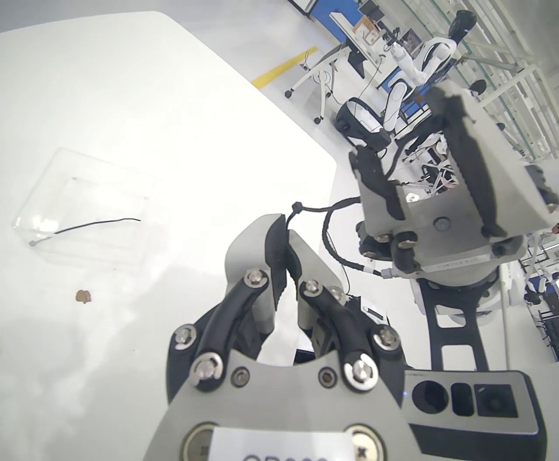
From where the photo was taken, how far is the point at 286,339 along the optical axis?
28.4 centimetres

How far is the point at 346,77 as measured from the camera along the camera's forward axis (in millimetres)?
3642

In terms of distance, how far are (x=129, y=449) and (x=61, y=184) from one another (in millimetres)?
262

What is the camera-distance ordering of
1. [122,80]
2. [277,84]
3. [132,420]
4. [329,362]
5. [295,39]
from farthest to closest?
[295,39], [277,84], [122,80], [132,420], [329,362]

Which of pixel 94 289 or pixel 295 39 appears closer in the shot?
pixel 94 289

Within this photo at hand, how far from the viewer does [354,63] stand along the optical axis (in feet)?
5.890

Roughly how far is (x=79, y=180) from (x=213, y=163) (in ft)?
0.581

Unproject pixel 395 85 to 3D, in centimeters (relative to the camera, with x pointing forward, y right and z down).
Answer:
(203.8, 112.2, -147.3)

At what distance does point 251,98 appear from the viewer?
1.679 ft

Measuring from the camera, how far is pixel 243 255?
0.320 ft

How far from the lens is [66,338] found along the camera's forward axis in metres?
0.164

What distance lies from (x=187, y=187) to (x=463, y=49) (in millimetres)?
6733

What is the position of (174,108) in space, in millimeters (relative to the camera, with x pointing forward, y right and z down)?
(352, -192, -214)

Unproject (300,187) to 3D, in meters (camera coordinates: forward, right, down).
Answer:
(0.462, 0.036, -0.095)

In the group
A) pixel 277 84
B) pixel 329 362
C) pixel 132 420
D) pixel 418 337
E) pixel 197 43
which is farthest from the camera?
pixel 277 84

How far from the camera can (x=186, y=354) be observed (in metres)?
0.068

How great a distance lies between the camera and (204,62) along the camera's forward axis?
46.5 cm

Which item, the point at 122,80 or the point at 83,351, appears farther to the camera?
the point at 122,80

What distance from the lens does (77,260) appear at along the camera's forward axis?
19.2 cm

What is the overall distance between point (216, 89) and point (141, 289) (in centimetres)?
43.7

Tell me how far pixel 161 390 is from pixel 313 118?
2.513 metres

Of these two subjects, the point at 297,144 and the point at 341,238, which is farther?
the point at 341,238

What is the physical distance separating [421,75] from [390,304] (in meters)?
2.007
